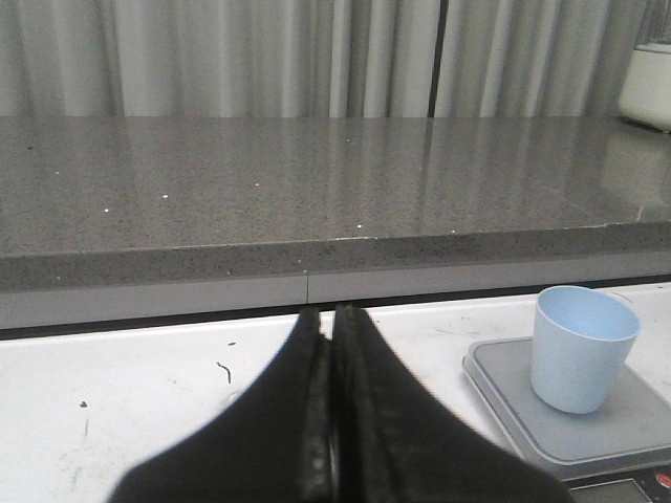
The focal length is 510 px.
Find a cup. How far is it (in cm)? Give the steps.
Location: (598, 320)
Edge pixels: (546, 402), (599, 291)
Size in the image = √((599 - 546)² + (402 - 291)²) = 123 px
Real size ≈ 10.2 cm
Distance from the camera = focal length × real size / size in the image = 510 × 10.2 / 123 = 42.3 cm
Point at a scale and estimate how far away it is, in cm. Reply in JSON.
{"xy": [609, 453], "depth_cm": 38.9}
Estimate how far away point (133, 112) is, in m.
1.09
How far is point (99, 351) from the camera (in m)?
0.53
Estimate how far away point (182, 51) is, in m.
1.08
